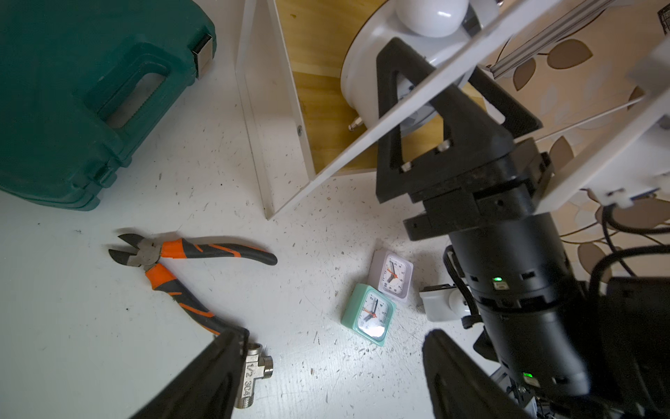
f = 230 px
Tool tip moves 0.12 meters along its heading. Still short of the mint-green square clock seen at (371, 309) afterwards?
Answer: Yes.
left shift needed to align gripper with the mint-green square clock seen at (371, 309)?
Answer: No.
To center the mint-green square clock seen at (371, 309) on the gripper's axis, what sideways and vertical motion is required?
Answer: 0.051 meters to the right; 0.170 meters down.
